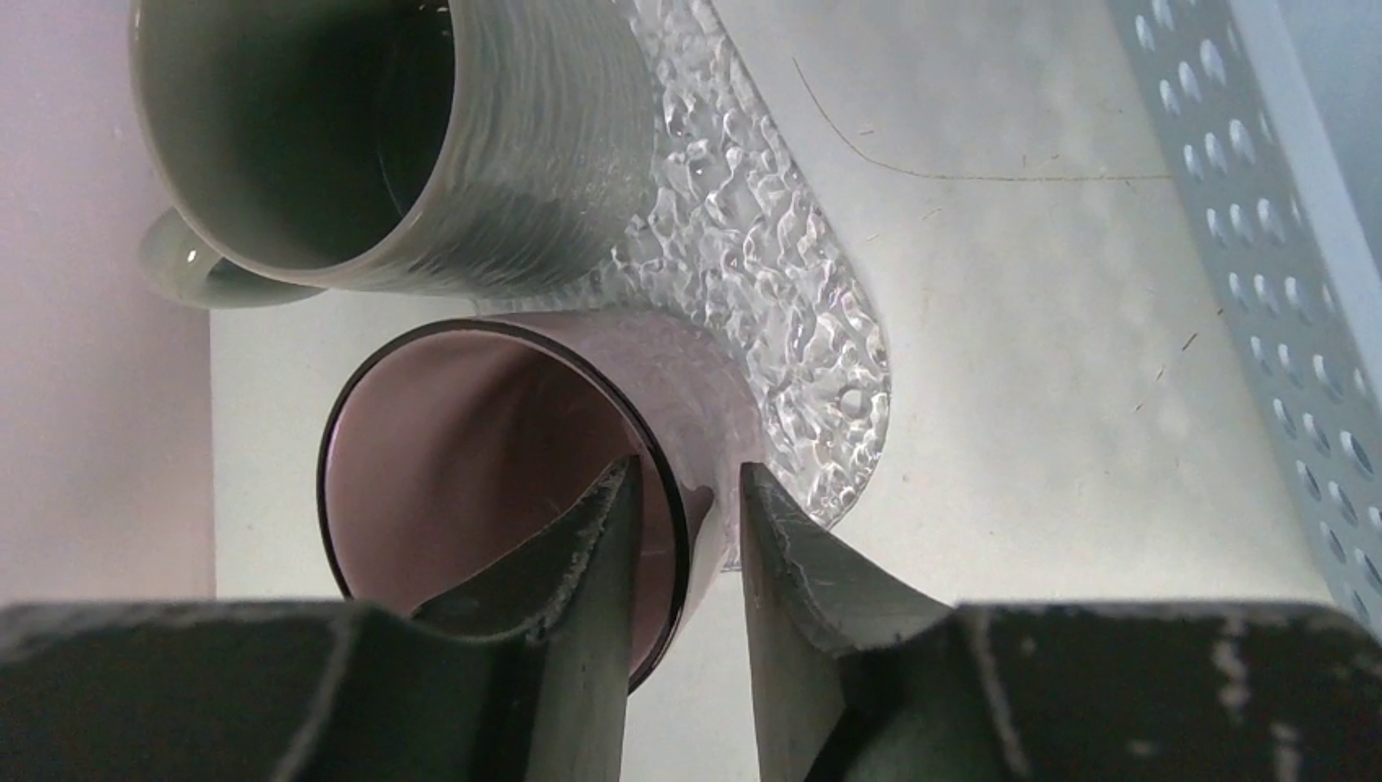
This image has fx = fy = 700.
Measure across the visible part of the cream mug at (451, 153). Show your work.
Real span ≈ 12.0 cm
Endpoints: (152, 153), (651, 153)
Span in the image = 651 − 152 = 499 px
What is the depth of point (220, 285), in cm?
18.9
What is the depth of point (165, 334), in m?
0.318
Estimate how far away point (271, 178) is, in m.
0.185
